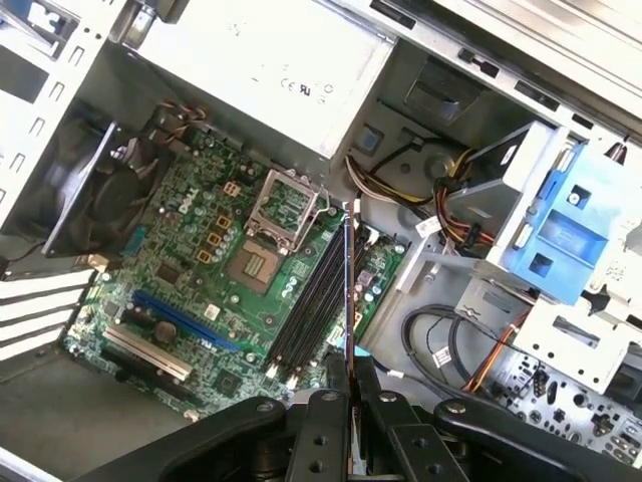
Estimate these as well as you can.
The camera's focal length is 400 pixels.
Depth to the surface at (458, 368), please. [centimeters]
About 35.3 cm.
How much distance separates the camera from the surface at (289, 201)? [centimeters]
About 37.2 cm.
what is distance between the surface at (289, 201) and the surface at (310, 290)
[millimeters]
About 85 mm.
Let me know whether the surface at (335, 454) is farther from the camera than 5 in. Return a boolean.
False
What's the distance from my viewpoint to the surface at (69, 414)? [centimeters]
About 31.0 cm.
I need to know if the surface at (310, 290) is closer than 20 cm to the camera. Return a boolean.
False
